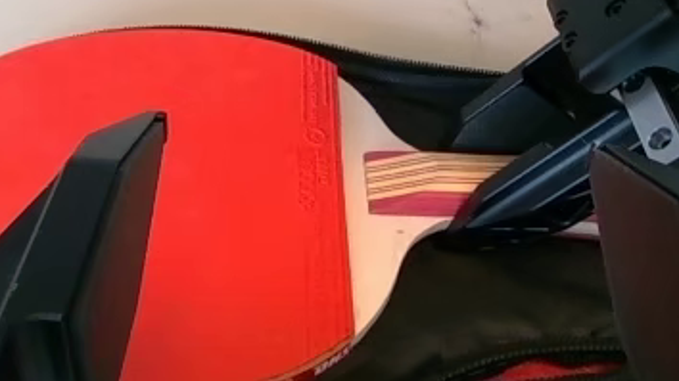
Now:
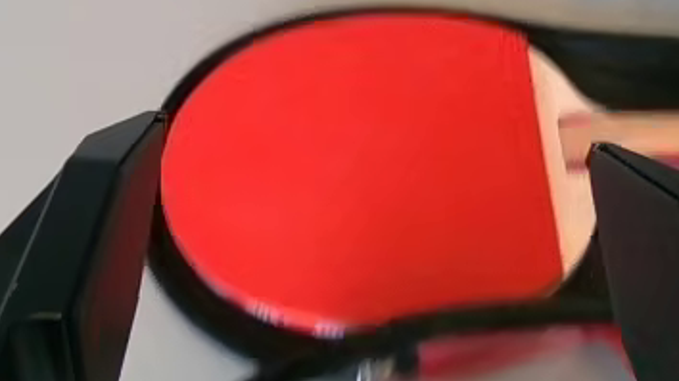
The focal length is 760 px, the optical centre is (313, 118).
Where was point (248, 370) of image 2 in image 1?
out of view
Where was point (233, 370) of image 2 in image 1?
out of view
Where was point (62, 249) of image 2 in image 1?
on the gripper
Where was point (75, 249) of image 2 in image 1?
on the gripper
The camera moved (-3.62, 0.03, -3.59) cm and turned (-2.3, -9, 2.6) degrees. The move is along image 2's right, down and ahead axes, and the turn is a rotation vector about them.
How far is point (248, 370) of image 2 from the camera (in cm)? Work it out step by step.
Same point in image 1: out of view, so can't triangulate
Depth ≈ 26.4 cm
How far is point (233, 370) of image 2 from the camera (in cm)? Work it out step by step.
Same point in image 1: out of view, so can't triangulate
Depth ≈ 26.5 cm
